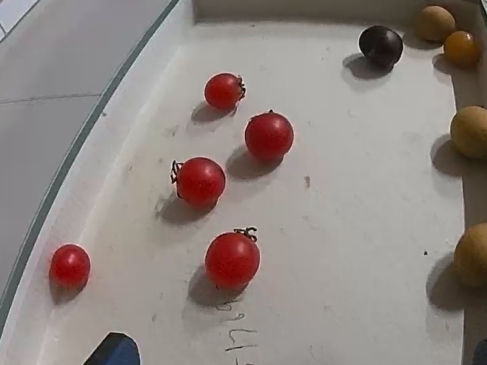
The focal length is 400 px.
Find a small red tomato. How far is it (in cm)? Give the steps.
Pixel: (232, 257)
Edge pixels: (227, 232), (237, 288)
Size in the image = √((237 − 227)² + (288 − 232)²) = 57 px
Real size ≈ 2.2 cm
Depth = focal length × real size / size in the image = 400 × 2.2 / 57 = 15.4 cm
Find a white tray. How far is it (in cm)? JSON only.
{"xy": [351, 336], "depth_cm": 15.3}
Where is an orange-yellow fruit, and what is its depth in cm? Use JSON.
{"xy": [460, 49], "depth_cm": 22.0}
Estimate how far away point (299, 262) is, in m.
0.169
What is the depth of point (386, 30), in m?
0.215
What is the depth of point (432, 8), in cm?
23.0
